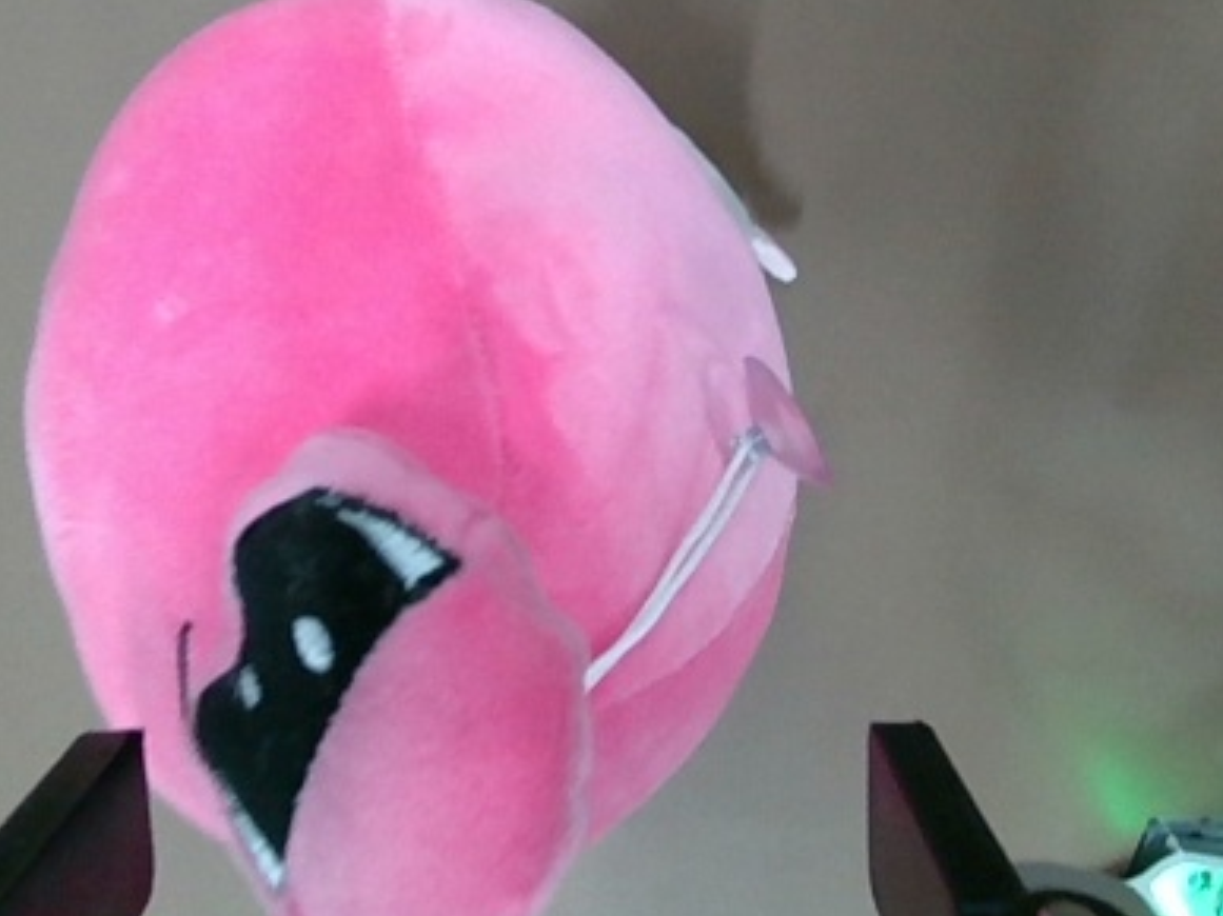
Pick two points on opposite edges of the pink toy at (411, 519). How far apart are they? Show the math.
Real size ≈ 13.4 cm
Opposite edges: (62, 585), (814, 445)
Apparent size = √((814 - 62)² + (585 - 445)²) = 765 px
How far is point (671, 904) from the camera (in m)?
0.867
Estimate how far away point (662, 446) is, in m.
0.195
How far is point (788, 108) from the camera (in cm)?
60.1
